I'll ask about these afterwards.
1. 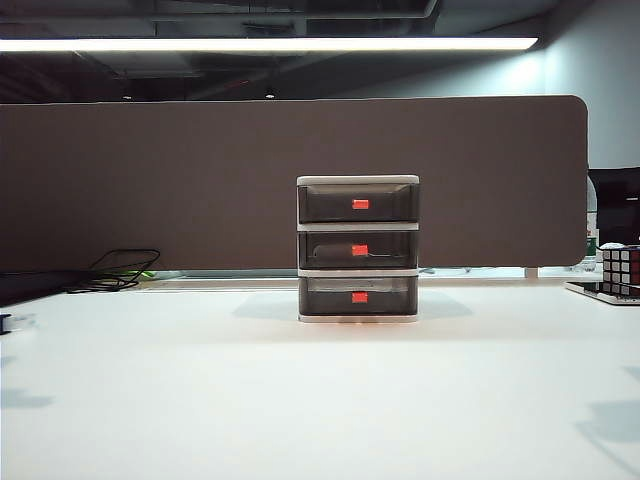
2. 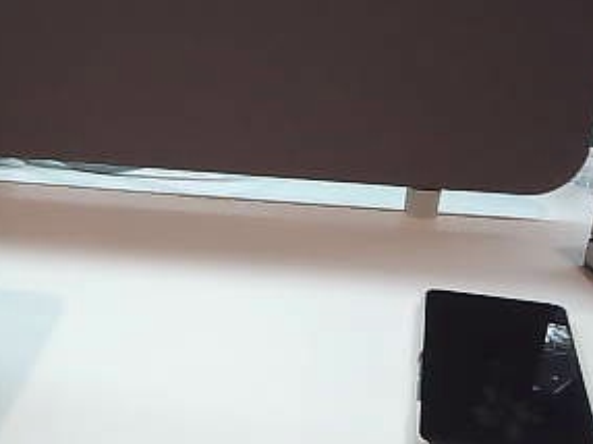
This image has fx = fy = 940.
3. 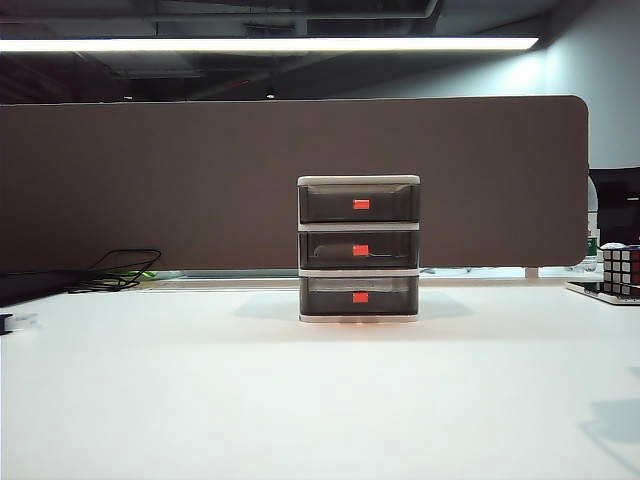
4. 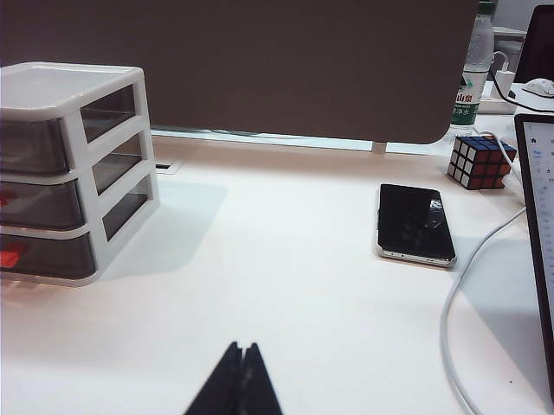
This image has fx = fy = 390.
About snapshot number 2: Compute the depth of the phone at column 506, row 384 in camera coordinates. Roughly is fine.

The depth is 18 inches.

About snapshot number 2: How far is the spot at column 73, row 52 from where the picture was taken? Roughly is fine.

It's roughly 25 inches from the lens.

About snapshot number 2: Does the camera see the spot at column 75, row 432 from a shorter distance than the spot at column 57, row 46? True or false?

True

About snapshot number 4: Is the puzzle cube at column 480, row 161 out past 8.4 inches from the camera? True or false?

True

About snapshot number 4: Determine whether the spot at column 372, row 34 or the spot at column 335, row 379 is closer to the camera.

The spot at column 335, row 379, by the look of it.

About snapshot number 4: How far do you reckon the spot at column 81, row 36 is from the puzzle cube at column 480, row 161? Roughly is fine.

Estimated: 24 inches.

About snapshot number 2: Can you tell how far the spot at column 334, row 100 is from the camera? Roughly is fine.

25 inches, roughly.

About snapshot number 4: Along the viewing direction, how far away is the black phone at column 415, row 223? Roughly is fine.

Roughly 18 inches.

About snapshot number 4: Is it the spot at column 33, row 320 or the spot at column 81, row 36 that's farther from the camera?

I'd go with the spot at column 81, row 36.

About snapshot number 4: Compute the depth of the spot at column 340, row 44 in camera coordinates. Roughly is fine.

22 inches or so.

